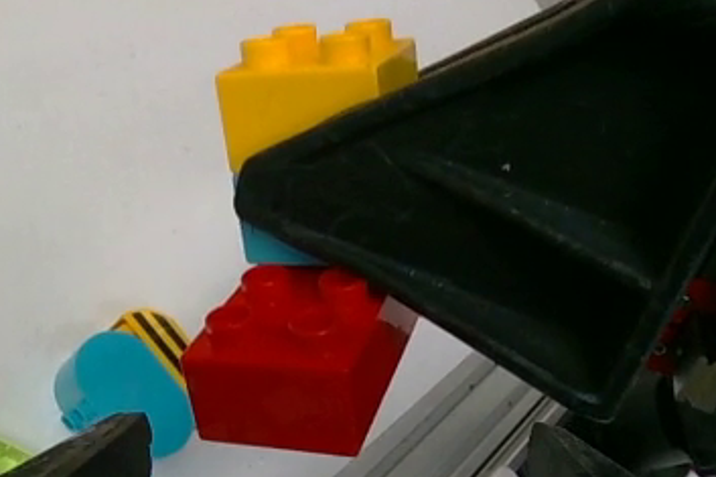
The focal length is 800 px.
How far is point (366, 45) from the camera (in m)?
0.147
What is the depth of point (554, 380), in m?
0.135
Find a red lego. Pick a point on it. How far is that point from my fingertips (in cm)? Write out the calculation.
Where the fingertips would meet: pixel (332, 439), depth ≈ 14.9 cm
Red lego: pixel (291, 364), depth ≈ 13.6 cm
Ahead = object depth - fingertip depth = 13.6 - 14.9 = -1.3 cm
Right of the fingertips ≈ -0.7 cm
Down from the fingertips ≈ -1.4 cm
Straight-line distance = √(ahead² + right² + down²) = √((-1.3)² + (-0.7)² + (-1.4)²) = 2.0 cm
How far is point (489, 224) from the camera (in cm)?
13.6
